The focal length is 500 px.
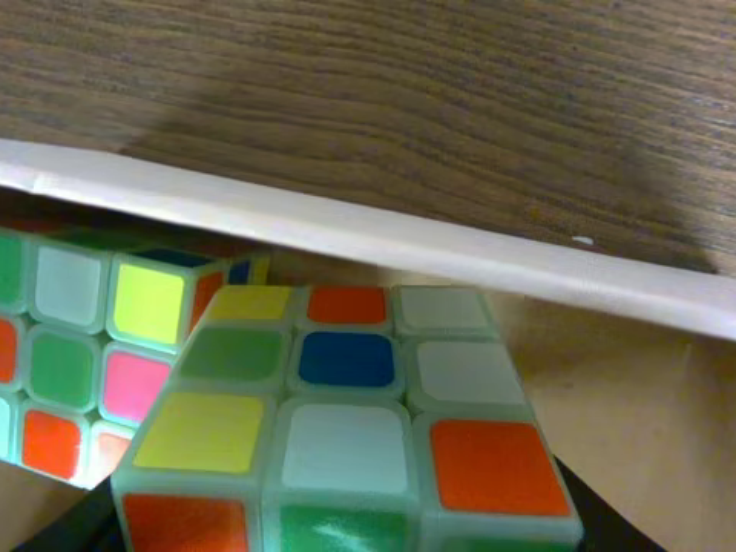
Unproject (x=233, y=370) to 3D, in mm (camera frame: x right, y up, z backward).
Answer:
(-22, -15, -79)

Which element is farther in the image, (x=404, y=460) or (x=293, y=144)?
(x=293, y=144)

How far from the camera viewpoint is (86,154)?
6.12 inches

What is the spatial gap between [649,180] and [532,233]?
0.108 ft

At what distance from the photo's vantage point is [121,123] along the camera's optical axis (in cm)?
15.4

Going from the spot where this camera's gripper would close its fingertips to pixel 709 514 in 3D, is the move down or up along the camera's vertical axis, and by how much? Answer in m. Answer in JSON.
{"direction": "down", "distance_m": 0.036}

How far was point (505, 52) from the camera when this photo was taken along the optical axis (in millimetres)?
140

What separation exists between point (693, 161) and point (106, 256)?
0.15 m

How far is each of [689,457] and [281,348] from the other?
13.5 cm

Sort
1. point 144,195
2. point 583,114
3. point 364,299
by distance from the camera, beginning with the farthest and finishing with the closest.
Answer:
1. point 583,114
2. point 364,299
3. point 144,195

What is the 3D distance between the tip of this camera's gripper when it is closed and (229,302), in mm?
35

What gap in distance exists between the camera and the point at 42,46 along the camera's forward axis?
152mm

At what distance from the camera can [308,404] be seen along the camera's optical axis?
0.07 meters

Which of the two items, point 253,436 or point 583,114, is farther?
point 583,114

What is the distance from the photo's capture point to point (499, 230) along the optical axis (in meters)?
0.15

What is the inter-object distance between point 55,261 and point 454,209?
10.4cm

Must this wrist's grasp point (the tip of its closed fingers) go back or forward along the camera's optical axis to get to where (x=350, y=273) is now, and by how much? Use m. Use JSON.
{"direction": "forward", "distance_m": 0.059}

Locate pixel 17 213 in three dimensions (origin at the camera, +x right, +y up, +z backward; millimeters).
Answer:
(-83, 15, -110)

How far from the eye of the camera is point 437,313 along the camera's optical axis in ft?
0.31

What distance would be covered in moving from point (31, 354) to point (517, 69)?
0.467 ft

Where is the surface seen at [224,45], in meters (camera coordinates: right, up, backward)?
(-0.043, 0.070, -0.147)

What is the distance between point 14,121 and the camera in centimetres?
15.7

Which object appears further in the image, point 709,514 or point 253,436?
point 709,514

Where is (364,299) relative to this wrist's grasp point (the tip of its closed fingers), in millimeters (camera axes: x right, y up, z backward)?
(8, 30, -4)

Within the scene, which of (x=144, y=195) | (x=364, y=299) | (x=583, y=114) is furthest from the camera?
(x=583, y=114)

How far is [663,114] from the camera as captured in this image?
0.14 m

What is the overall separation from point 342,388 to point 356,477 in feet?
0.05
